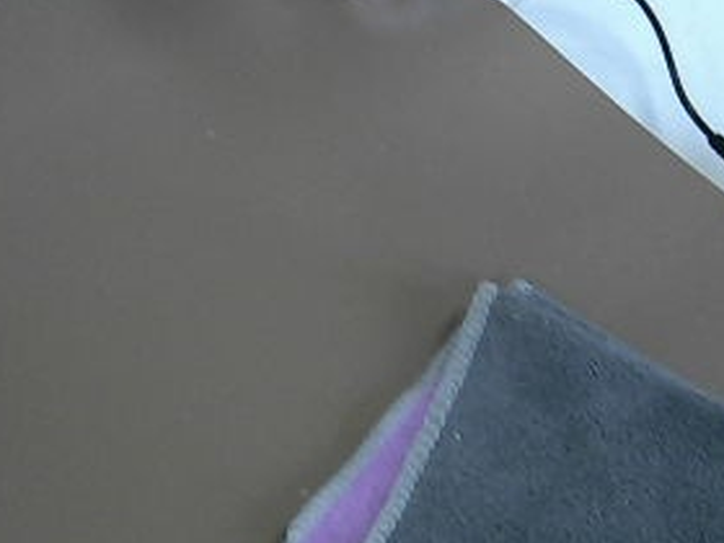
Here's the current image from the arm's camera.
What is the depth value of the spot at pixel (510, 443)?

38.1 cm

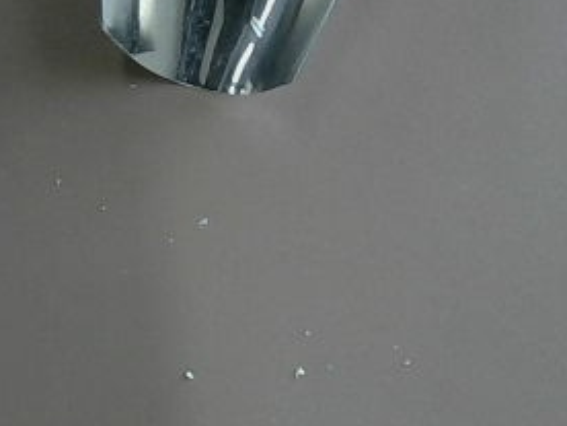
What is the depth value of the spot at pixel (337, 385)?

34.9 cm

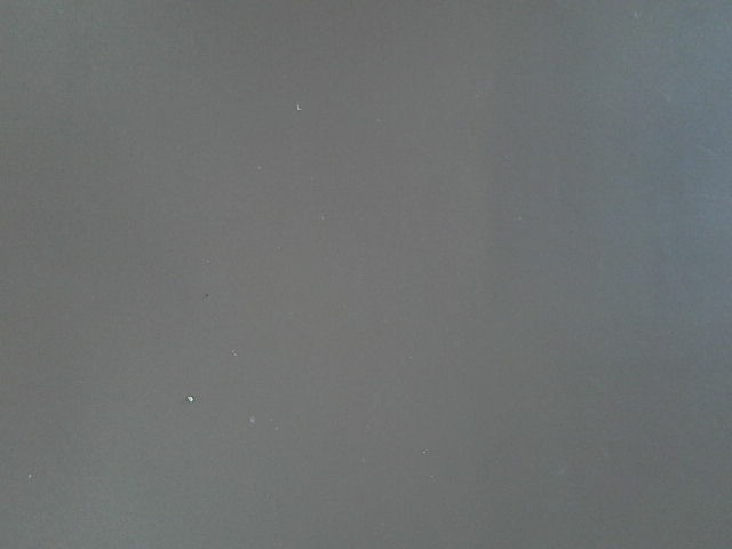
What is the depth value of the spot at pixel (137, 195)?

30.8 cm

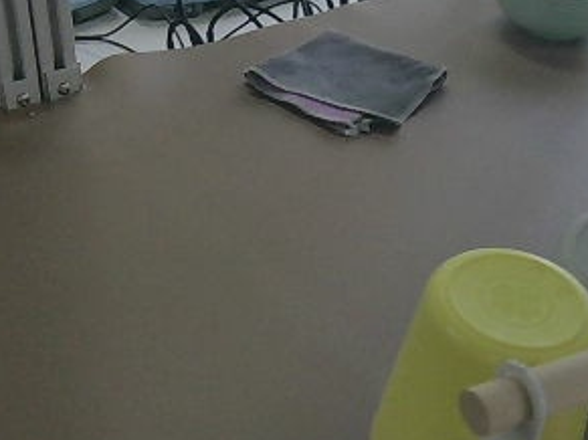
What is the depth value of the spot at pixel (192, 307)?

49.2 cm

